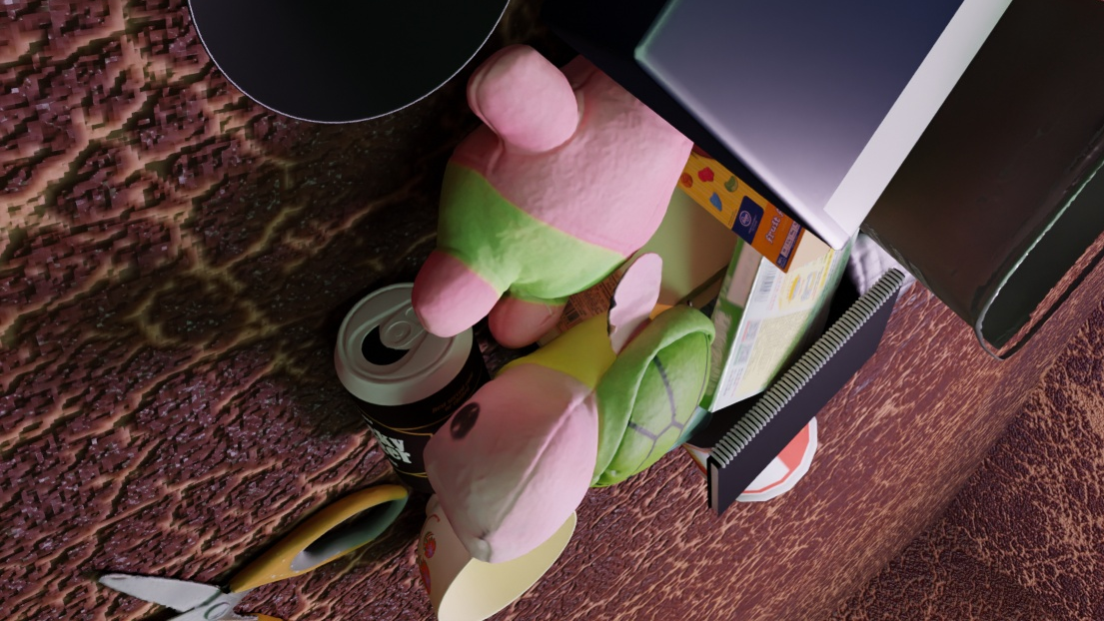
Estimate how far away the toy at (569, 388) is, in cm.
50.5
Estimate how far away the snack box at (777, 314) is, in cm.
64.7
